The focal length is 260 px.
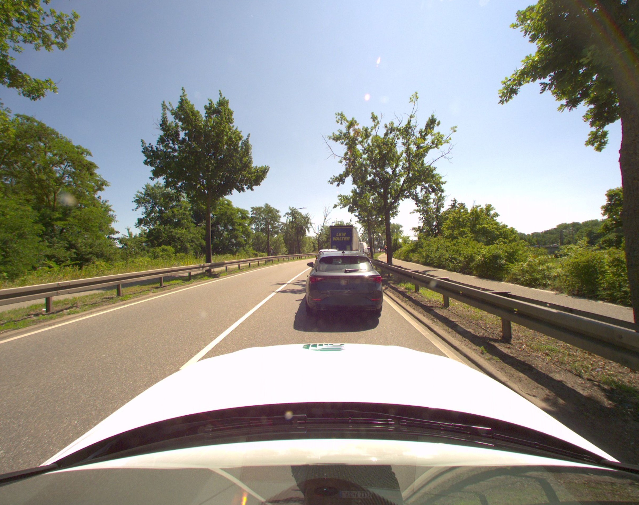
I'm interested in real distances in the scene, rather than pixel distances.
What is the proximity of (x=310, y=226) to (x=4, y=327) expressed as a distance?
36569 mm

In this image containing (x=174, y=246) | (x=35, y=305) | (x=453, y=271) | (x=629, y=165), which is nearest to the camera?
(x=629, y=165)

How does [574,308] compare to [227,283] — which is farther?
[227,283]

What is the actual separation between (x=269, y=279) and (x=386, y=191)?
8.70 m

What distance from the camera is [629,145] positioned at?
2.75 m

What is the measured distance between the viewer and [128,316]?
601cm

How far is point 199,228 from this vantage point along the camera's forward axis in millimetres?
36561

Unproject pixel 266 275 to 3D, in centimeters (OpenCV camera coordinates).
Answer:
(-302, 127, 1480)

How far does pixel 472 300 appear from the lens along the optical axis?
13.8 ft

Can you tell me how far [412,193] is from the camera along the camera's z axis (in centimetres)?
1449

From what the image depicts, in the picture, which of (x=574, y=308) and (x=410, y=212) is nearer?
(x=574, y=308)

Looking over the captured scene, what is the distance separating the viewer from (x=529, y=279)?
817cm

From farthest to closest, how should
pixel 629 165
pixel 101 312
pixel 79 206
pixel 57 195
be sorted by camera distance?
1. pixel 79 206
2. pixel 57 195
3. pixel 101 312
4. pixel 629 165

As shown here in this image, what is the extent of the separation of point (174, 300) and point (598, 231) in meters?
17.4

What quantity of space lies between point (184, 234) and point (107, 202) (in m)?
7.89

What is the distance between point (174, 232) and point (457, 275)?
2923 cm

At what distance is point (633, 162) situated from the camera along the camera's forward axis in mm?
2755

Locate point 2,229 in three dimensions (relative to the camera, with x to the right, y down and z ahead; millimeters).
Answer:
(-15203, -1111, 12329)

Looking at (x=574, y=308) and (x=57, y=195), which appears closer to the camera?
(x=574, y=308)

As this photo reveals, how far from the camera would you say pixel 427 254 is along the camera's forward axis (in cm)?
1725

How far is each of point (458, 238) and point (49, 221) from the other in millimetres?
29780

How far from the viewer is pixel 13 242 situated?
1220 cm

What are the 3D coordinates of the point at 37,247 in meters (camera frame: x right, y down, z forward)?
(-14.73, -0.27, 13.46)
